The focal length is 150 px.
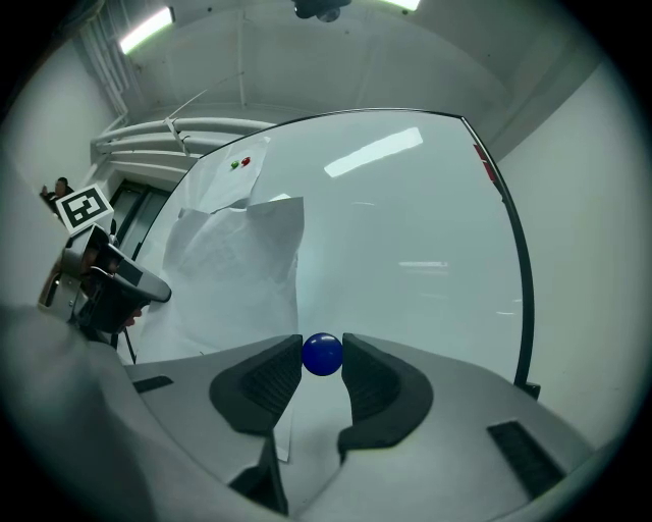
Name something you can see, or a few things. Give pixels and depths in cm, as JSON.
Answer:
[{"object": "small round blue magnet", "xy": [322, 353], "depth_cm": 9.9}]

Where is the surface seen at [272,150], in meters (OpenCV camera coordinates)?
(-0.146, -0.292, 0.358)

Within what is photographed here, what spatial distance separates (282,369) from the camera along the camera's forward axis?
0.244 feet

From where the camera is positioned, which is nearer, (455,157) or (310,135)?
(455,157)

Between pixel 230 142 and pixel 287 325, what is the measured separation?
2.803 feet

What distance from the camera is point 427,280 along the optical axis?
0.145 metres

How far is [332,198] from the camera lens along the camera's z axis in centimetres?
22.3

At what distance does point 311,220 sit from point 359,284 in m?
0.113

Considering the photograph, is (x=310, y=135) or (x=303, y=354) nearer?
(x=303, y=354)

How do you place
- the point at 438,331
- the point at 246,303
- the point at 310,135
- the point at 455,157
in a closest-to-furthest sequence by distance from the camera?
the point at 438,331, the point at 246,303, the point at 455,157, the point at 310,135

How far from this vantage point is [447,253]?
0.490ft

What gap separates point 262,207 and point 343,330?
0.164 metres

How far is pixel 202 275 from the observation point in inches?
6.60

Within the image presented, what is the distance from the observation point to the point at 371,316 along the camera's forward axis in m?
0.146

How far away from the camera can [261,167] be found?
0.327 meters

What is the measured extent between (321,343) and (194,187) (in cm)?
68.4

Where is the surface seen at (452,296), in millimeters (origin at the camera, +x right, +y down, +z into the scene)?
(132, 40, 131)

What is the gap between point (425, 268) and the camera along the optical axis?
0.150 m
